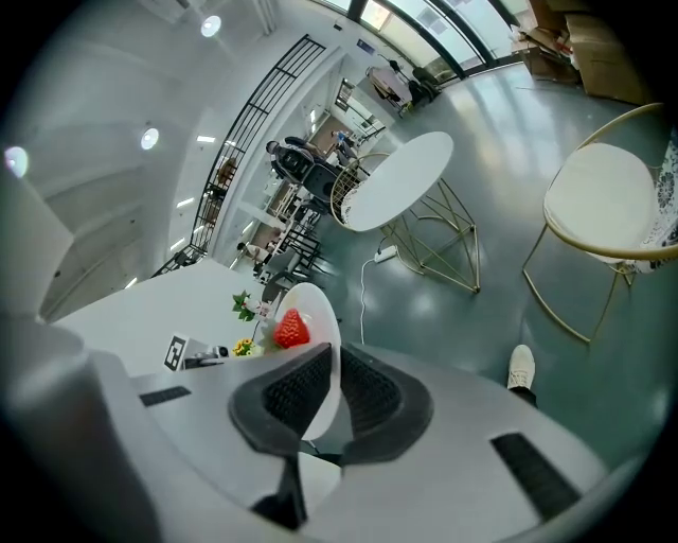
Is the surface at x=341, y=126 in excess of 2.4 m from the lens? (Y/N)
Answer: Y
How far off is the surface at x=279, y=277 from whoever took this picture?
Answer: roughly 2.29 m
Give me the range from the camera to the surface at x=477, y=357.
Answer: roughly 0.52 m
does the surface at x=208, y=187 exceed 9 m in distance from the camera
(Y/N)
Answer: N
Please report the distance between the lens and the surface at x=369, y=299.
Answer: roughly 1.35 m
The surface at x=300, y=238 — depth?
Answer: roughly 3.41 m
